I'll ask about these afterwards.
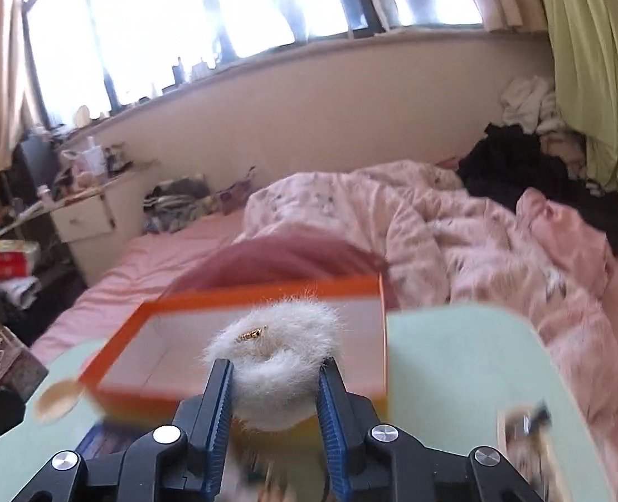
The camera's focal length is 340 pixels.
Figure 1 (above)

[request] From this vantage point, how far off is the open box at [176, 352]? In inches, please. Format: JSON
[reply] {"value_in": 13.5}
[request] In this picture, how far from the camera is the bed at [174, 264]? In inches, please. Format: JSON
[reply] {"value_in": 42.6}
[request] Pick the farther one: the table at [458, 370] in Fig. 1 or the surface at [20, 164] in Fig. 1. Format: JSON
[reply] {"value": "surface at [20, 164] in Fig. 1"}
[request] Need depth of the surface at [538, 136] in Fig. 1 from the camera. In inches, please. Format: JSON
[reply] {"value_in": 37.4}
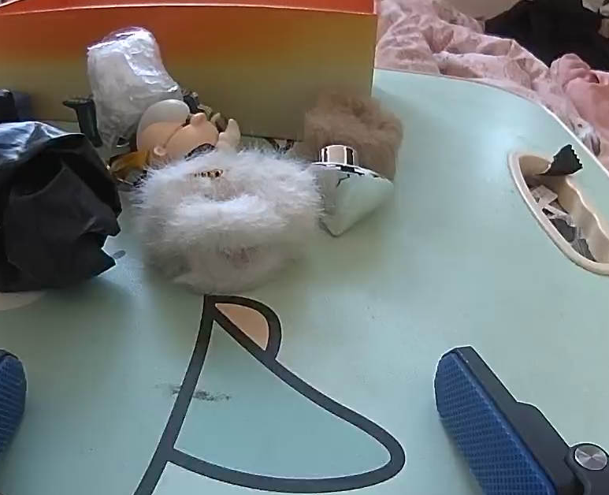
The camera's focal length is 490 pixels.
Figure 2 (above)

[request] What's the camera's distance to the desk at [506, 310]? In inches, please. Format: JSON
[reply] {"value_in": 6.0}
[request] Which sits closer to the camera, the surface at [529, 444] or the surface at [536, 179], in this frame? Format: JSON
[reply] {"value": "surface at [529, 444]"}
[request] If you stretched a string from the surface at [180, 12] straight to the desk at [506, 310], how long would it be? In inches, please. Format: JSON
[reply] {"value_in": 7.5}
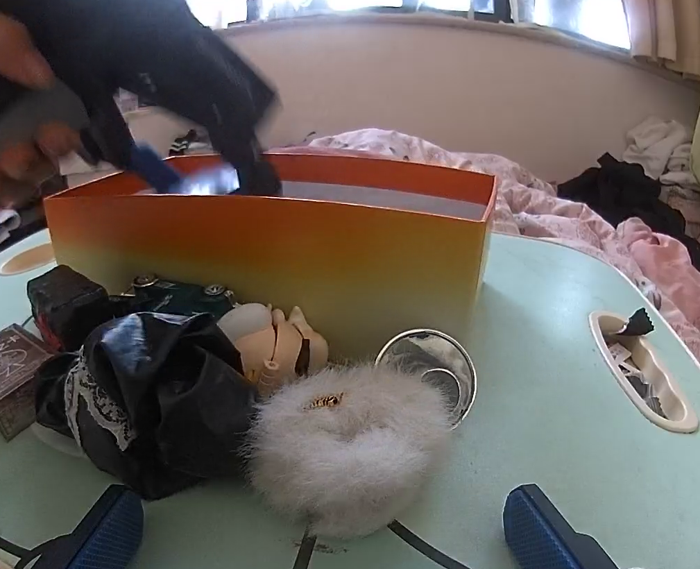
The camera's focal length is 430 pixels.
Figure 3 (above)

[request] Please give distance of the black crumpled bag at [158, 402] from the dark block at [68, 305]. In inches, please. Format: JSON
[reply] {"value_in": 3.0}
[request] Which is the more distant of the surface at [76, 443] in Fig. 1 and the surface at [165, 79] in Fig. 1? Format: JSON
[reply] {"value": "surface at [165, 79] in Fig. 1"}
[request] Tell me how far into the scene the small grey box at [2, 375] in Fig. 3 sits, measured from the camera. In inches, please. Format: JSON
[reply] {"value_in": 4.9}
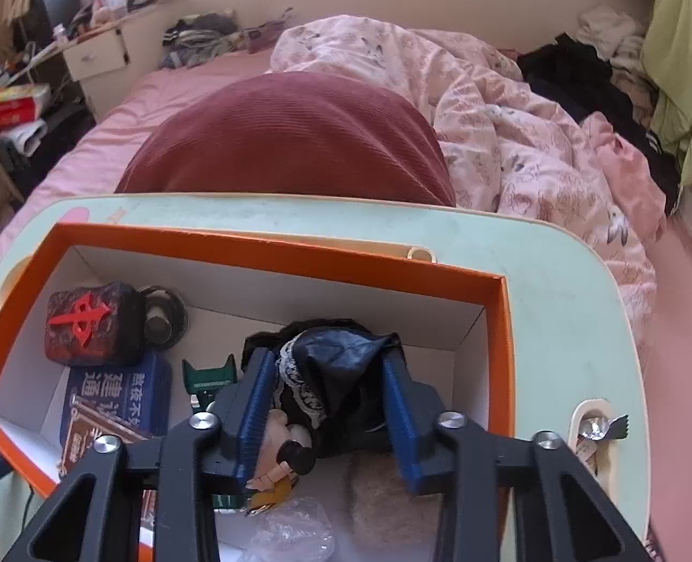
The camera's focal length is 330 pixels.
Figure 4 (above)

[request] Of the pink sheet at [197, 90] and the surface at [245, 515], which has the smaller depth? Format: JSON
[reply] {"value": "surface at [245, 515]"}
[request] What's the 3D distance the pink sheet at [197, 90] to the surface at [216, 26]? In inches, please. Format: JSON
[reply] {"value_in": 17.0}
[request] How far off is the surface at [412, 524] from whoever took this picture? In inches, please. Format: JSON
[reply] {"value_in": 4.7}
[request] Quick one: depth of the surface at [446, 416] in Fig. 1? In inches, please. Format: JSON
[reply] {"value_in": 8.5}
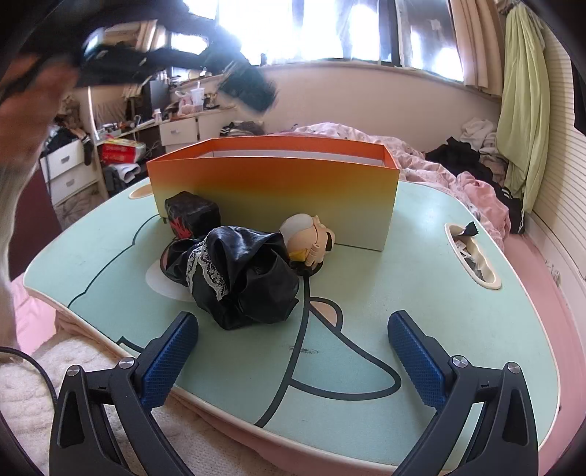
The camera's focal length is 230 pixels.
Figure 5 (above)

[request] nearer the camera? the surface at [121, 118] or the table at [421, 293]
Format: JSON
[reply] {"value": "table at [421, 293]"}
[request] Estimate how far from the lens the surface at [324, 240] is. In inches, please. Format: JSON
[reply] {"value_in": 5.9}
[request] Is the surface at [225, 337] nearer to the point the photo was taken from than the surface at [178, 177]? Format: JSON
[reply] {"value": true}
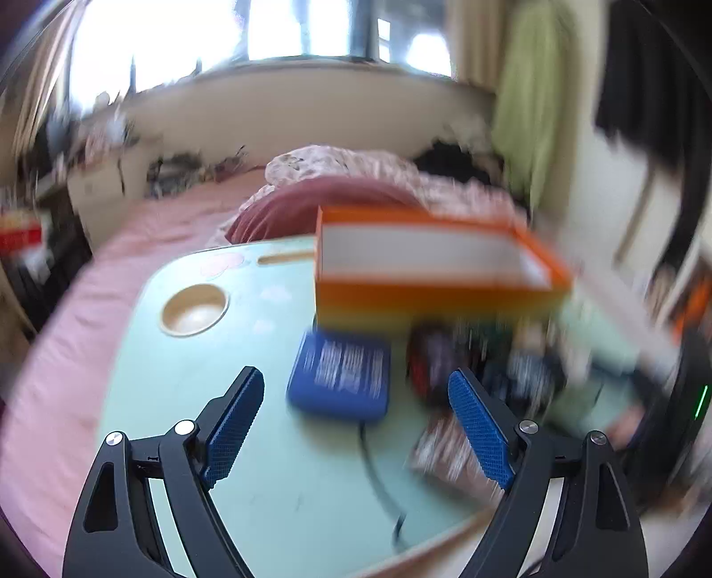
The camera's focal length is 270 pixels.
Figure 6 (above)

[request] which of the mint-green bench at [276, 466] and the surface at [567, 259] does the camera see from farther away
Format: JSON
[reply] {"value": "surface at [567, 259]"}
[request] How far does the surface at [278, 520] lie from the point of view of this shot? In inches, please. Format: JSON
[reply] {"value_in": 4.7}
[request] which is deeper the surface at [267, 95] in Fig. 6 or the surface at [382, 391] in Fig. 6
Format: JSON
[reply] {"value": "surface at [267, 95] in Fig. 6"}
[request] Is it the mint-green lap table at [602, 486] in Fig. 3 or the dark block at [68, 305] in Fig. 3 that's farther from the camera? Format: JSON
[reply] {"value": "dark block"}
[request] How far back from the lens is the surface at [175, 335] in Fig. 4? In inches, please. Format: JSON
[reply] {"value_in": 6.5}
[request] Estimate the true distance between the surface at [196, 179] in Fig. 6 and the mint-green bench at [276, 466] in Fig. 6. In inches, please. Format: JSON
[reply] {"value_in": 54.3}
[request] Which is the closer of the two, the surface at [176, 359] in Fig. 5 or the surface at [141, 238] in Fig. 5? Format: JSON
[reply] {"value": "surface at [176, 359] in Fig. 5"}
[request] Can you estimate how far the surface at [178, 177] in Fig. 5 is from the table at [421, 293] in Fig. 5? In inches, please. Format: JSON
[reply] {"value_in": 8.8}
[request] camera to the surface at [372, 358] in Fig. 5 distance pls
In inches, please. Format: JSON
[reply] {"value_in": 4.0}
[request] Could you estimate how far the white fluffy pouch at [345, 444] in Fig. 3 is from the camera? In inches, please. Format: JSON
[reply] {"value_in": 4.0}
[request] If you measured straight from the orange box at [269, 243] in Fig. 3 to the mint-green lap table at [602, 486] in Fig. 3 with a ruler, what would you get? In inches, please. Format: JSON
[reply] {"value_in": 6.0}
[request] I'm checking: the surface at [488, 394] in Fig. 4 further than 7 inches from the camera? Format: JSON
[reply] {"value": false}
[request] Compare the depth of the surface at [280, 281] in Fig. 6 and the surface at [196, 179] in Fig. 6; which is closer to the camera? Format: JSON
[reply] {"value": "surface at [280, 281] in Fig. 6"}
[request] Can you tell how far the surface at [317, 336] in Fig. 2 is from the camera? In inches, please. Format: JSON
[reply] {"value_in": 5.4}
